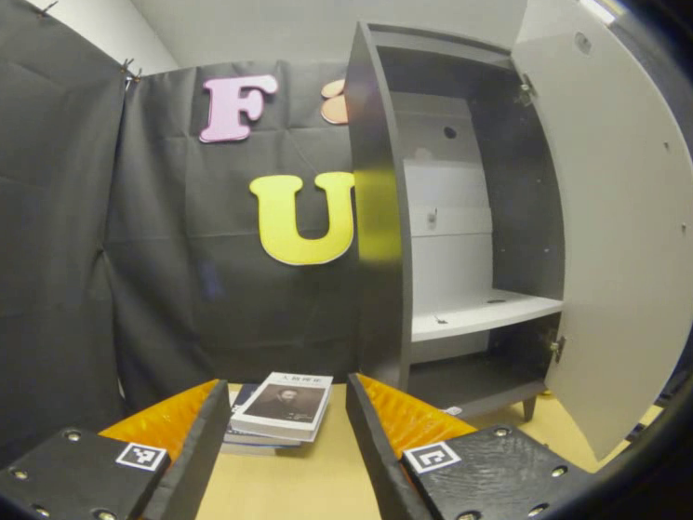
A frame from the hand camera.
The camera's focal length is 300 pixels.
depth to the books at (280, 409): 21 in
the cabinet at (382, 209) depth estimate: 20 in
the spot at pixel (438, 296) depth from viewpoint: 30 in
